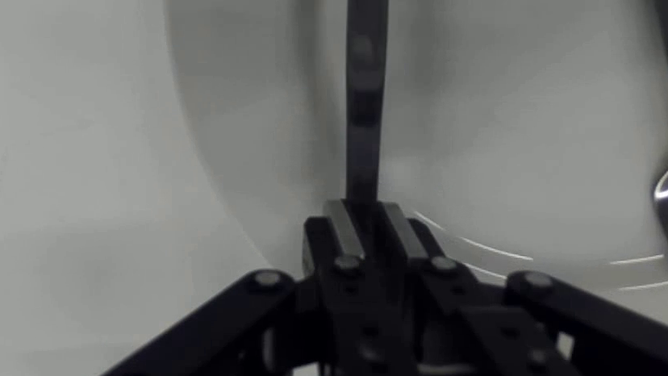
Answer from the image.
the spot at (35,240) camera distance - 9 inches
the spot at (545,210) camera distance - 8 inches
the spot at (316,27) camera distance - 7 inches
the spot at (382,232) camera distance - 6 inches
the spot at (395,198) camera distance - 8 inches
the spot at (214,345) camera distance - 4 inches
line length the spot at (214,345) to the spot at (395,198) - 4 inches
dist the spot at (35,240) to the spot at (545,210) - 8 inches
